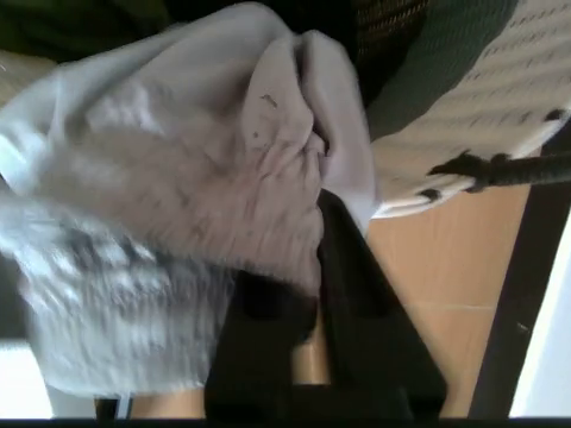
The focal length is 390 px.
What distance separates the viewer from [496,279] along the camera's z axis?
2.838ft

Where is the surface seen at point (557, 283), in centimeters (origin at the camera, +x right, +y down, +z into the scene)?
(54.5, 14.0, 78.9)

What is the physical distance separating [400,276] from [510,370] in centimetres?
37.0

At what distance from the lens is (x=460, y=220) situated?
31.20 inches

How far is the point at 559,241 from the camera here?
775 mm

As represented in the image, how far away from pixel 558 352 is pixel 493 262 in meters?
0.212

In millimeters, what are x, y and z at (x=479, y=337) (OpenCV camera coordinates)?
(450, 286, 908)

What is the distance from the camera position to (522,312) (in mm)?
845

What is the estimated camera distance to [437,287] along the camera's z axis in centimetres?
83.0

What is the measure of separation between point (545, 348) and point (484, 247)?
24.5 cm

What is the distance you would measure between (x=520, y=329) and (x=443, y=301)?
18.4cm

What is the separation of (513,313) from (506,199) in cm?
26.0

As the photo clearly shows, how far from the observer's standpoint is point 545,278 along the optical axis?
31.57 inches

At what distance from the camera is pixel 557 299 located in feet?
2.594

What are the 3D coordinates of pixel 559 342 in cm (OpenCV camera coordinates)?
(55.2, 26.0, 79.1)

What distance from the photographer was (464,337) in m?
0.895

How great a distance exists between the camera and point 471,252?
2.704 ft
